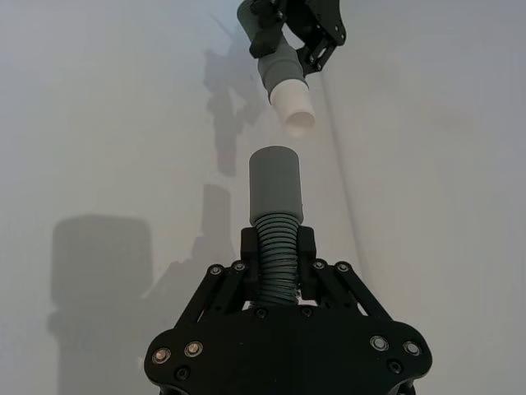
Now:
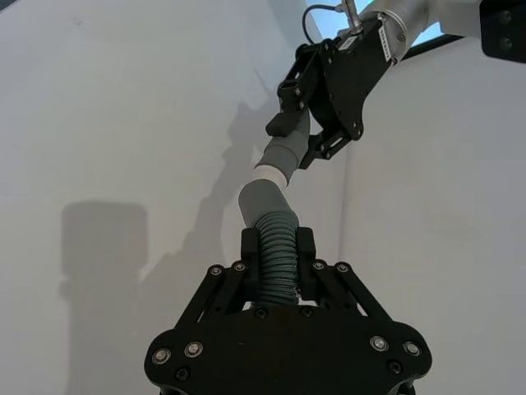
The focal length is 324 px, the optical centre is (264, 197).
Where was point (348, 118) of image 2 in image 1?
[328, 22]
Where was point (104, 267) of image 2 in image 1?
[130, 241]
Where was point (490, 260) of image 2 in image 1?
[489, 147]
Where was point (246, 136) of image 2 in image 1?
[224, 84]
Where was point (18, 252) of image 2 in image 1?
[36, 243]
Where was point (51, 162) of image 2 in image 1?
[35, 144]
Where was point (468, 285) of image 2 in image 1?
[474, 177]
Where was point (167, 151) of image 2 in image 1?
[151, 113]
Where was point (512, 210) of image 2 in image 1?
[498, 93]
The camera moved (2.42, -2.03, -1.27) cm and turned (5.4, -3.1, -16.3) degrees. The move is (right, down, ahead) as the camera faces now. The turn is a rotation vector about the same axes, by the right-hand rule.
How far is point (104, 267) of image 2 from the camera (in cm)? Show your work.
Same point in image 1: (130, 241)
Lens distortion: small
Without the rotation = (130, 241) rotated by (-5.4, 3.1, 16.3) degrees = (137, 234)
Shift in x = 137 - 104 = 33 px
Pixels from centre = 137 - 264 = -127 px
Depth = (focal length × move right - pixels from centre × move ahead) / shift = (324 × 2.42 - (-127) × (-1.27)) / 33 = (784.08 - 161.29) / 33 = 622.79 / 33 = 18.9 cm
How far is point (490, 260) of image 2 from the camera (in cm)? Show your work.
Same point in image 1: (489, 147)
Lens distortion: small
Without the rotation = (489, 147) rotated by (-5.4, 3.1, 16.3) degrees = (517, 246)
Shift in x = 517 - 490 = 27 px
Pixels from centre = 517 - 264 = 253 px
Depth = (focal length × move right - pixels from centre × move ahead) / shift = (324 × 2.42 - 253 × (-1.27)) / 27 = (784.08 - (-321.31)) / 27 = 1105.39 / 27 = 40.9 cm
